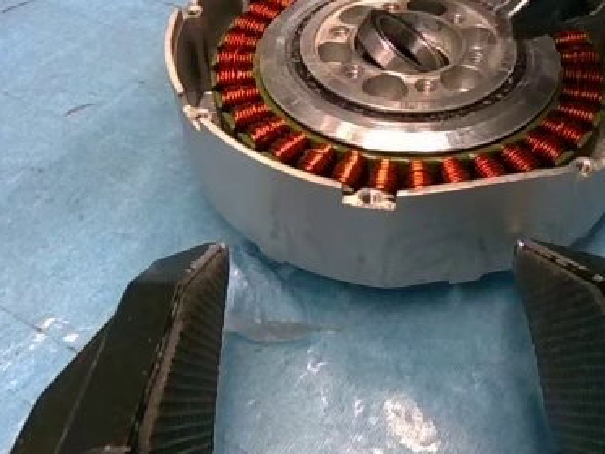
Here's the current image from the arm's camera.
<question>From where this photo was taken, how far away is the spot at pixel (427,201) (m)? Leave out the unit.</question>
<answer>0.098</answer>
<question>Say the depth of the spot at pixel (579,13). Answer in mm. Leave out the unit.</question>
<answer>95</answer>
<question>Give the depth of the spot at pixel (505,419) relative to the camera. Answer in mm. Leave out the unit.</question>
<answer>104</answer>
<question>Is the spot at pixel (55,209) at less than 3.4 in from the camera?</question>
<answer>no</answer>
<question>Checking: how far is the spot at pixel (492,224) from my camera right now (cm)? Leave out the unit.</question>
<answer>10.5</answer>
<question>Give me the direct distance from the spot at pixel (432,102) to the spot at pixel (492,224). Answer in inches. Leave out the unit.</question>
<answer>1.0</answer>
